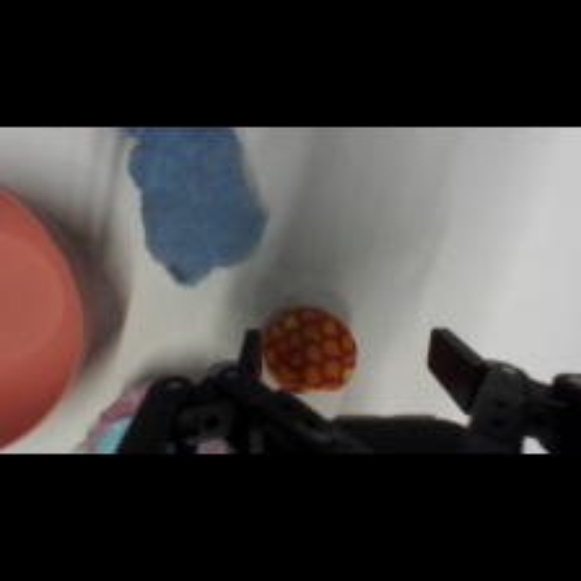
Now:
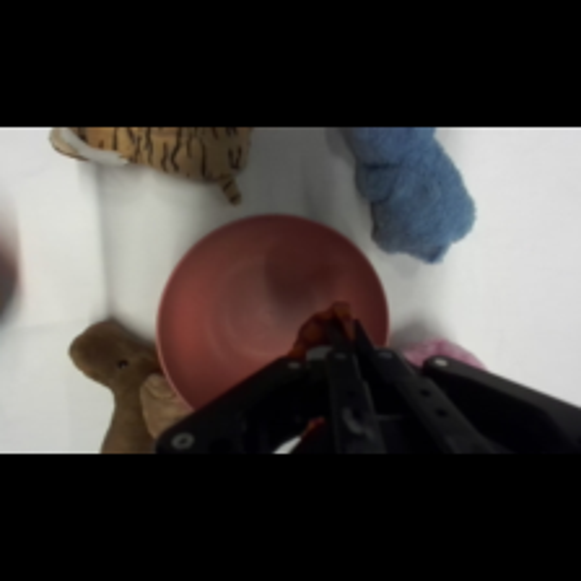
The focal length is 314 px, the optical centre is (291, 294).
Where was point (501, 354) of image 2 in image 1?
hidden
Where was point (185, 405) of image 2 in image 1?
out of view
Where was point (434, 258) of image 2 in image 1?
[186, 278]
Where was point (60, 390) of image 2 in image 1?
out of view
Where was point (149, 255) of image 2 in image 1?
out of view
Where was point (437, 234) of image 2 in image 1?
[183, 248]
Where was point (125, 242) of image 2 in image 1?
out of view
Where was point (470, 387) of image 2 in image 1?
on the gripper
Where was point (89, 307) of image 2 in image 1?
out of view
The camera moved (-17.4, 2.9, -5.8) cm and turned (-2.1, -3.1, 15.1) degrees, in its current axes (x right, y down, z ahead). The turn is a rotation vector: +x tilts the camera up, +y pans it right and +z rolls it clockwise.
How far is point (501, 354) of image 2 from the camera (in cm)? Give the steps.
In image 1: hidden, so can't triangulate
Estimated depth ≈ 33.5 cm
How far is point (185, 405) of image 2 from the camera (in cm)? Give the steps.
In image 1: out of view, so can't triangulate
Estimated depth ≈ 23.8 cm
